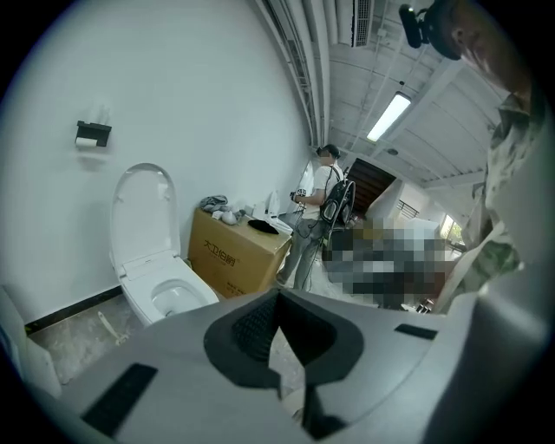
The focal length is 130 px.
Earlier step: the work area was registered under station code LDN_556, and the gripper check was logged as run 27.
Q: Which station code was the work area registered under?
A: The work area was registered under station code LDN_556.
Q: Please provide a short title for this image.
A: Toilet and Cardboard Box Beside a White Wall
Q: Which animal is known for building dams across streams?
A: The beaver.
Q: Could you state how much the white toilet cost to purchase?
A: The photo cannot show its price.
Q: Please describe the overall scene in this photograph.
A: A wide-angle view shows a white toilet with its lid raised beside a white wall, next to a brown cardboard box with several items on top. A person wearing a cap and a backpack stands further back, and another person is partly visible at the upper right. Part of the background is pixelated, and pipes and a lit lamp can be seen overhead.
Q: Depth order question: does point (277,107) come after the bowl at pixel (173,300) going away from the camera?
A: Yes
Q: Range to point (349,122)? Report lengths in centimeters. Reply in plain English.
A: The z-distance from the camera to point (349,122) is 224cm.
